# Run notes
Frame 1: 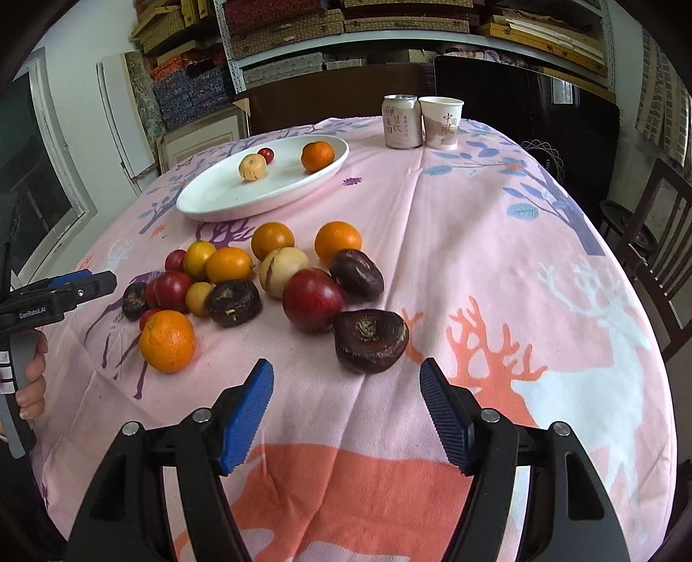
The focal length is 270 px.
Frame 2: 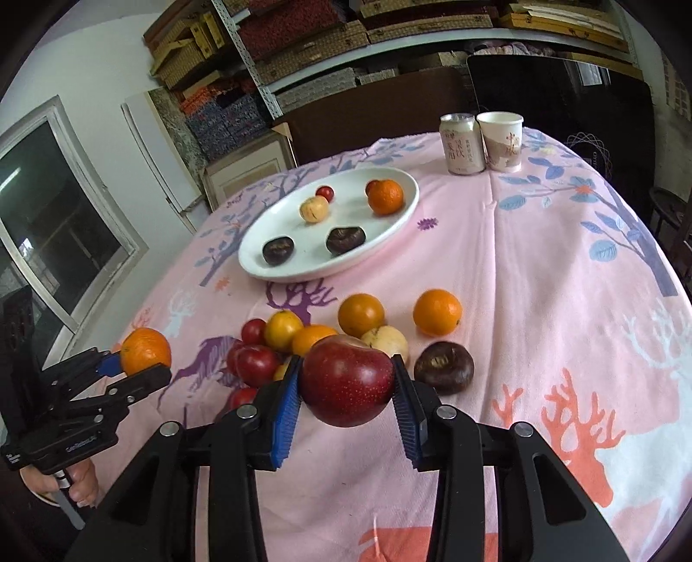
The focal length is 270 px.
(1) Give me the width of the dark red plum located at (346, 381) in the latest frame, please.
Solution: 39mm
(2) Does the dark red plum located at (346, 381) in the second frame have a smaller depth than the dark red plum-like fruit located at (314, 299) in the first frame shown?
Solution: yes
